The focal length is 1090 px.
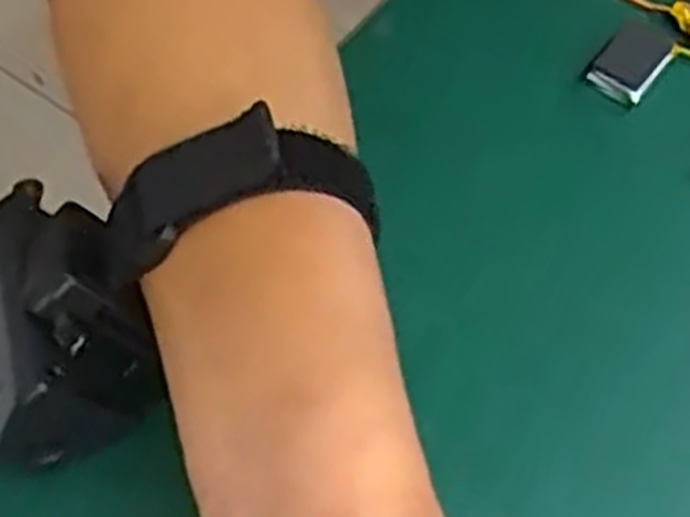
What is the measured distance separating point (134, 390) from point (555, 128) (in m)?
0.173

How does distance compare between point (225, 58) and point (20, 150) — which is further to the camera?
point (20, 150)

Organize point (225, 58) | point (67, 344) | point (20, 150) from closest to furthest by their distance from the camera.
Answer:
point (67, 344)
point (225, 58)
point (20, 150)

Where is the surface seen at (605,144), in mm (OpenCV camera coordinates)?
(89, -39, 370)

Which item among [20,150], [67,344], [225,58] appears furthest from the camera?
[20,150]

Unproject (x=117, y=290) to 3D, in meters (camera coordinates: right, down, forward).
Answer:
(-0.056, 0.008, 0.275)

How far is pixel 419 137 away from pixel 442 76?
2.2cm

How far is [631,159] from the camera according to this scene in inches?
14.41

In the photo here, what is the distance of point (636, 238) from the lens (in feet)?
1.183

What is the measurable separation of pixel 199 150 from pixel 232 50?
0.045 metres

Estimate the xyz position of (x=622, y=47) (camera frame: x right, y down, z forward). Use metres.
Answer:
(0.095, -0.072, 0.371)

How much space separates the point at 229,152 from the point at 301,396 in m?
0.068

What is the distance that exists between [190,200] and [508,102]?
6.14 inches

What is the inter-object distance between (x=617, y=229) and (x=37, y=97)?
1.071 meters

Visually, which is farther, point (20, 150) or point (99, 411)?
point (20, 150)

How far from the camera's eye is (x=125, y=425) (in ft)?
0.959

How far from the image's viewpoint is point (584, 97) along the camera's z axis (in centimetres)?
37.2

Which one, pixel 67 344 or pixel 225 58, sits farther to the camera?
pixel 225 58

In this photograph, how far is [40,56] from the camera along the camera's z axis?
4.242 ft

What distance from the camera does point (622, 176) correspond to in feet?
1.200

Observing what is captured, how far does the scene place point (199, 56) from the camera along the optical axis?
29.7cm

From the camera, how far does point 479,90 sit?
1.249 ft

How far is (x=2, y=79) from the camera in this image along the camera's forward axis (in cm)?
132.6
